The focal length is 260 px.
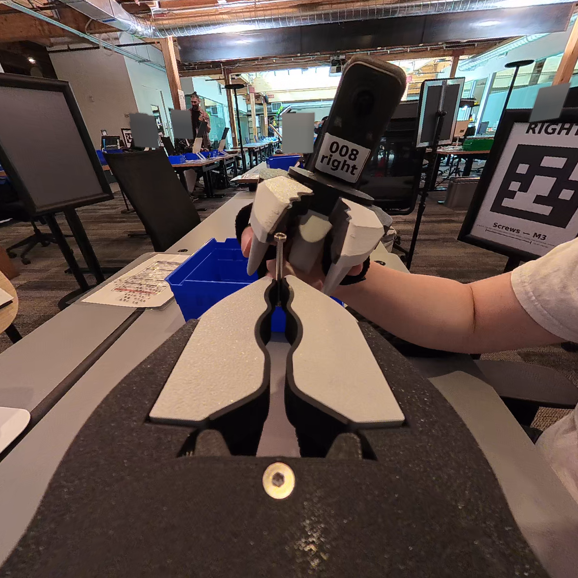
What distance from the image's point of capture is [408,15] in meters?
4.437

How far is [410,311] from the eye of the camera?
1.091 ft

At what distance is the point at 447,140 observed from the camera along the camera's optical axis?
1.622 meters

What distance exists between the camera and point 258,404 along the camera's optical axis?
69 mm

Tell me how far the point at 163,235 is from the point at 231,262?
2.416ft

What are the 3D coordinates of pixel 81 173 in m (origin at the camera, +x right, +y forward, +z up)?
(-0.621, 0.781, 0.342)

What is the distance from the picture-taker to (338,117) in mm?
207

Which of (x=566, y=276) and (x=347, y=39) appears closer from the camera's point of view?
(x=566, y=276)

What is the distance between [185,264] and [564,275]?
1.710 feet

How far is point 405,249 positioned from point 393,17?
4.802 m

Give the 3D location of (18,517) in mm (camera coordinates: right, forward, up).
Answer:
(-251, 231, -212)

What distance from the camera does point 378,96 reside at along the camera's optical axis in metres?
0.191

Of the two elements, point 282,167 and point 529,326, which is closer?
point 529,326

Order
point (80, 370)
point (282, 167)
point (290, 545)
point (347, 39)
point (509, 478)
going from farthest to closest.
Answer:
1. point (347, 39)
2. point (282, 167)
3. point (80, 370)
4. point (509, 478)
5. point (290, 545)

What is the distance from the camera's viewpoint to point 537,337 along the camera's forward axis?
31.9cm

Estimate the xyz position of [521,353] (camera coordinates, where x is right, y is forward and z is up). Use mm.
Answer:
(1203, 1403, -336)

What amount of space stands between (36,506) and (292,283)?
0.342 m

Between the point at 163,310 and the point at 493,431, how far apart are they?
1.825 feet

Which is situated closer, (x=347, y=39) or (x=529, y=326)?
(x=529, y=326)

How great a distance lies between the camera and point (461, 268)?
225.7 centimetres

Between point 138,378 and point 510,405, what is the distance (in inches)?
25.31

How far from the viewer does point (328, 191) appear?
0.655ft

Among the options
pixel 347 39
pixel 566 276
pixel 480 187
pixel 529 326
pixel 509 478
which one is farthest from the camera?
pixel 347 39
